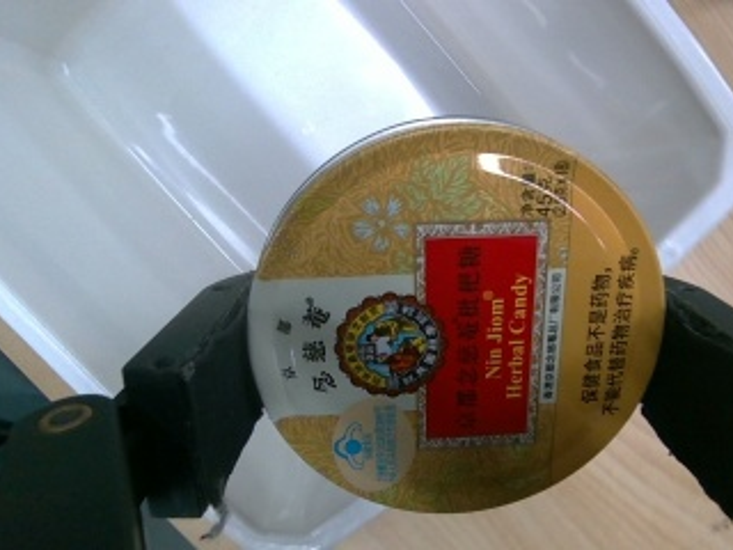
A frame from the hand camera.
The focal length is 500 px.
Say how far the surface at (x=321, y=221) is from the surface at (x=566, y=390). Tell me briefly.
I'd say 1.7 inches.
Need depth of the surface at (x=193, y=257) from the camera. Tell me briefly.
That's 10.2 inches.
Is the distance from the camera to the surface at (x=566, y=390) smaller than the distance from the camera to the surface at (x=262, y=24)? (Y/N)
Y
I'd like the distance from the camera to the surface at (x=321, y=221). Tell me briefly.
Roughly 2.6 inches from the viewpoint.
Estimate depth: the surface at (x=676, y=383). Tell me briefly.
Roughly 2.9 inches.
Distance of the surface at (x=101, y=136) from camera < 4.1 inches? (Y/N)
N
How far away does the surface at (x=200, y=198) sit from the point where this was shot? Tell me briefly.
The surface at (x=200, y=198) sits about 10.1 inches away.
